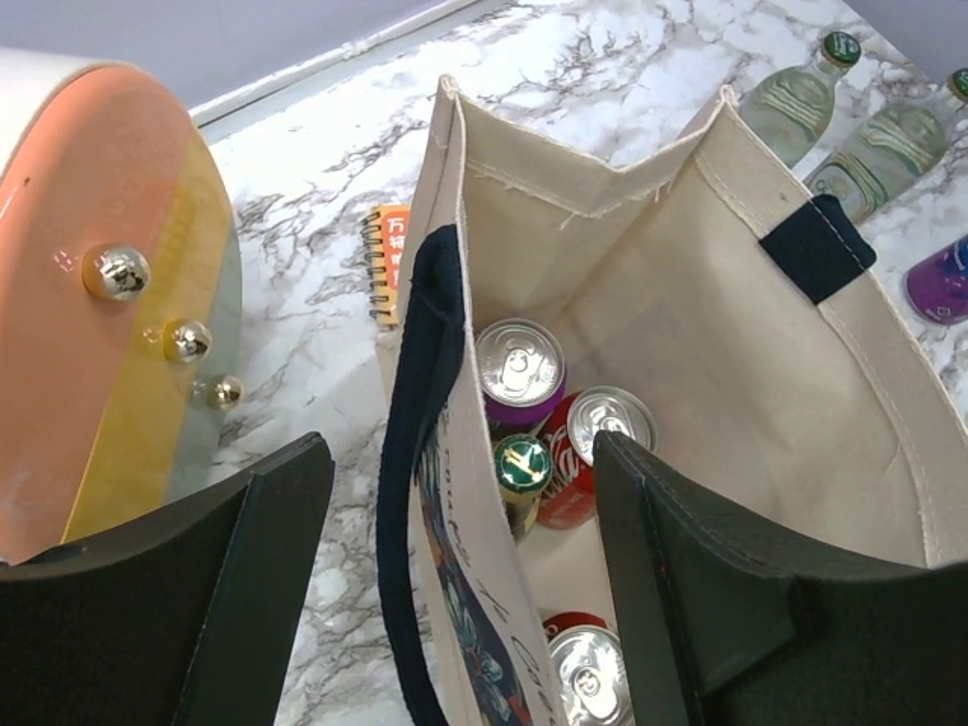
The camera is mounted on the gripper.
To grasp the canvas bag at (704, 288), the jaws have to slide right.
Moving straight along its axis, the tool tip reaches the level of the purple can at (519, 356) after 14.4 cm.
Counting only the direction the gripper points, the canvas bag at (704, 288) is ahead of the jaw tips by 13.9 cm.
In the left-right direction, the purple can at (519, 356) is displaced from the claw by 2.6 cm to the right.
